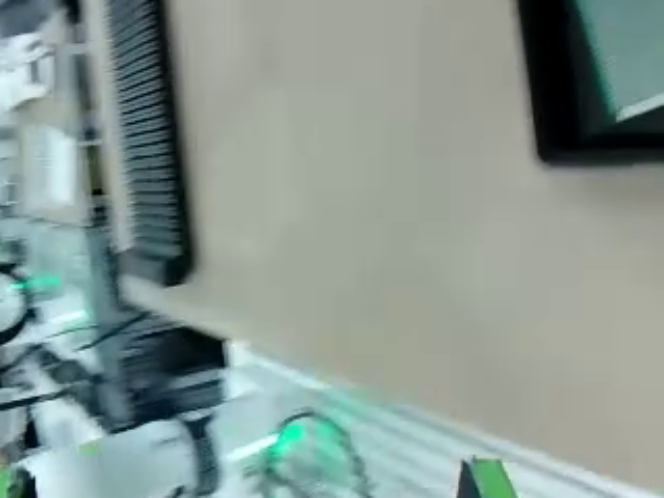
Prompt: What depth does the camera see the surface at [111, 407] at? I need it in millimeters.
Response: 2072

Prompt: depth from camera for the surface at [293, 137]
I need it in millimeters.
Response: 672

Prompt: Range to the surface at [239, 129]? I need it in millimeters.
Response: 762

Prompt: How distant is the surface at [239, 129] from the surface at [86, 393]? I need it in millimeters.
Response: 1648

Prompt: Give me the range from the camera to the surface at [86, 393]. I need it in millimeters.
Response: 2164

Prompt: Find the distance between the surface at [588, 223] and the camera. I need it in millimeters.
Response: 415

